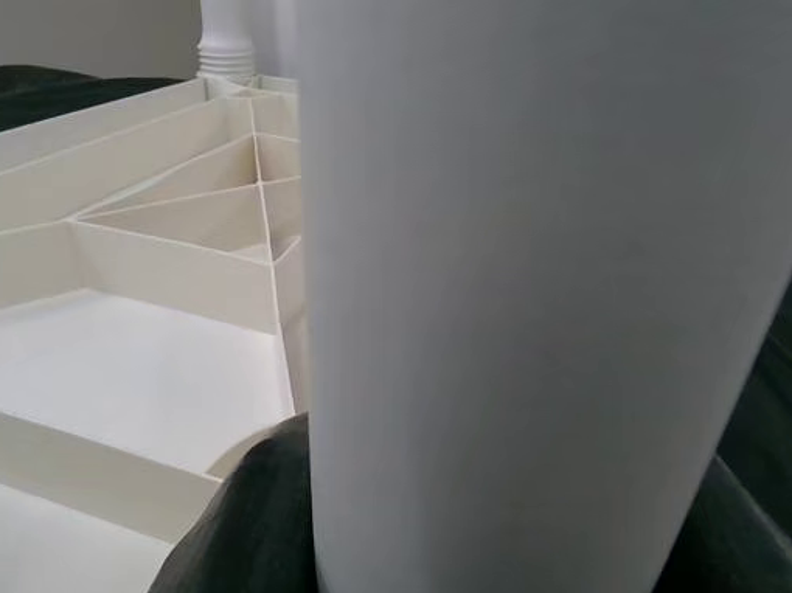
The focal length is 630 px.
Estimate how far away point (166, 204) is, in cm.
28.1
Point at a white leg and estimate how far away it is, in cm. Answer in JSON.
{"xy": [225, 50], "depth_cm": 53.4}
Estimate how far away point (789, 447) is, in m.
0.22
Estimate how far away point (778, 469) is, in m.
0.21
